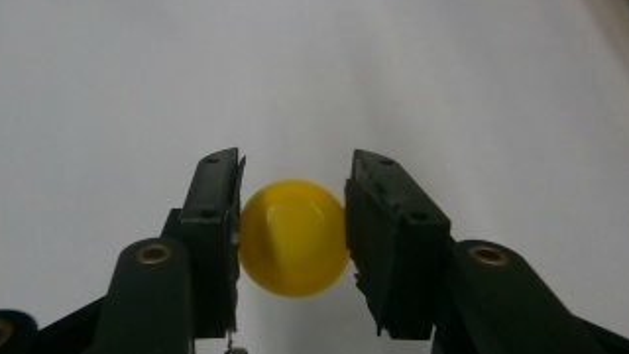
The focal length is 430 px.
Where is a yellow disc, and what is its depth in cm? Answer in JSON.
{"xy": [291, 236], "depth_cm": 8.3}
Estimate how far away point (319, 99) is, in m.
0.210
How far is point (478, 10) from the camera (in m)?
0.237
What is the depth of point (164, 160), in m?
0.194
